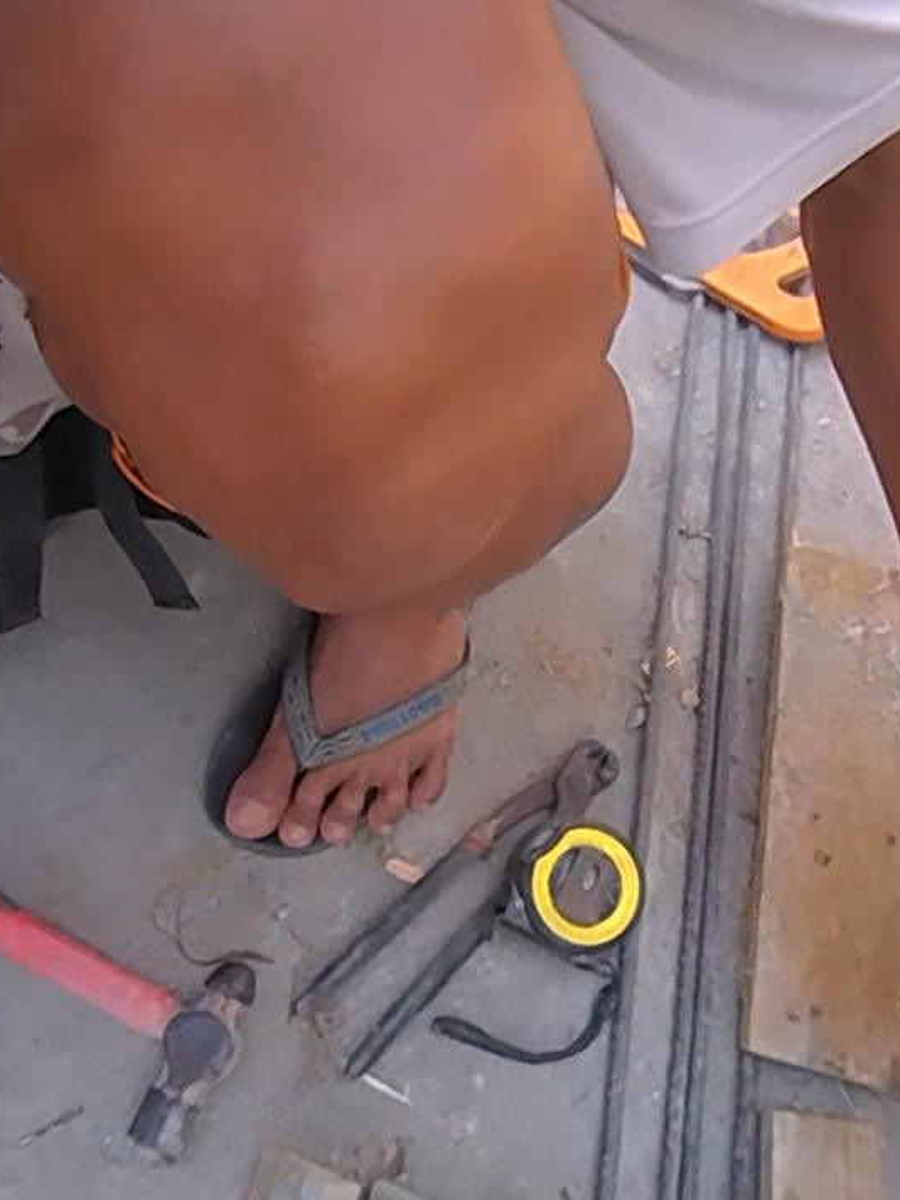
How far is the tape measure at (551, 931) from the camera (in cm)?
51.2
